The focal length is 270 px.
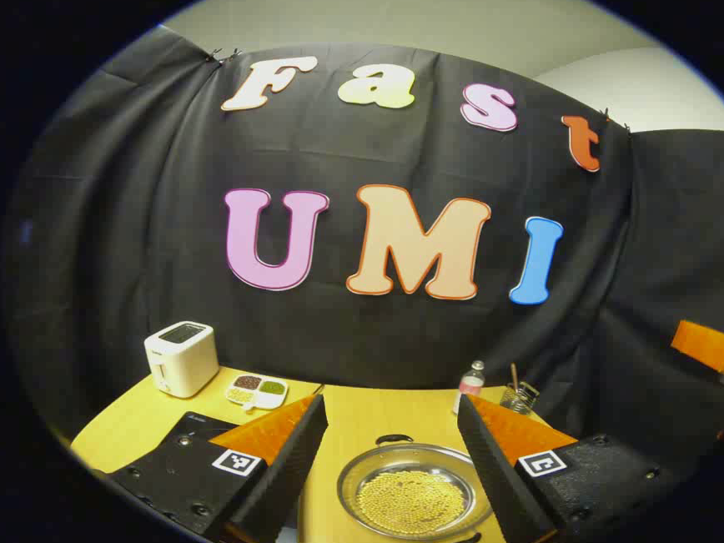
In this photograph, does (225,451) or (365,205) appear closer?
(225,451)

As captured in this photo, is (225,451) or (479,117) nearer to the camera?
(225,451)

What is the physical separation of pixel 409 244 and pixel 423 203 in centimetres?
11.9

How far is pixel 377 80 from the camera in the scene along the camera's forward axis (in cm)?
60.4

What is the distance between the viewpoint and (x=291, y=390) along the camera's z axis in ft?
2.06

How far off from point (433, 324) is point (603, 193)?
744 mm

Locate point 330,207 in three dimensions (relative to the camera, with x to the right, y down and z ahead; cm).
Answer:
(-7.7, -17.5, 62.2)

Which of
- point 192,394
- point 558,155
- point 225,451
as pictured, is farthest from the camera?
point 558,155

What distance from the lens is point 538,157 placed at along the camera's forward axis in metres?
0.59

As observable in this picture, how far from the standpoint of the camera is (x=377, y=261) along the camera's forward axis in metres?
0.63

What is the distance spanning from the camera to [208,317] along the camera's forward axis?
2.207 feet

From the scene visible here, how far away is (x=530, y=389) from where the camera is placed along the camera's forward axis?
0.56 meters

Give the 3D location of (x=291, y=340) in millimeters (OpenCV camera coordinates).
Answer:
(-193, 207, 676)

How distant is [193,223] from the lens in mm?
653

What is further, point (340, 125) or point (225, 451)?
point (340, 125)

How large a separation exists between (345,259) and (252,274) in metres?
0.25

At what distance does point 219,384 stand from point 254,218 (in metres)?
0.50

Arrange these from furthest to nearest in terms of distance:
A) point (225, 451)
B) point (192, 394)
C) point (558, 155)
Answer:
point (558, 155)
point (192, 394)
point (225, 451)

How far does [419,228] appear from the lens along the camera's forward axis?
0.61 m

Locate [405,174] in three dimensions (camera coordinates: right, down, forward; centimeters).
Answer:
(10.0, -26.8, 60.3)

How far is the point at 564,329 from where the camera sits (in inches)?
24.83

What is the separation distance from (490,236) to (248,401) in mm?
768

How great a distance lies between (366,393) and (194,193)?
82.0 cm
